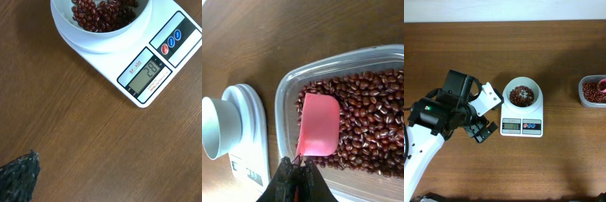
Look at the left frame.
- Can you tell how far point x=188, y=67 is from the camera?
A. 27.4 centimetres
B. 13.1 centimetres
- A
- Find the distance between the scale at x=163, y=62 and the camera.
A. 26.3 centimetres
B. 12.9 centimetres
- A
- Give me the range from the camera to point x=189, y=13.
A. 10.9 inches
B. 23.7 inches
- A
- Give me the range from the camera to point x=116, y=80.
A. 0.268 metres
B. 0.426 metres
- A
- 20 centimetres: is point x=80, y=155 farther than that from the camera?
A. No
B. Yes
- B
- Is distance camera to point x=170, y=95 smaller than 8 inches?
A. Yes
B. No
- B
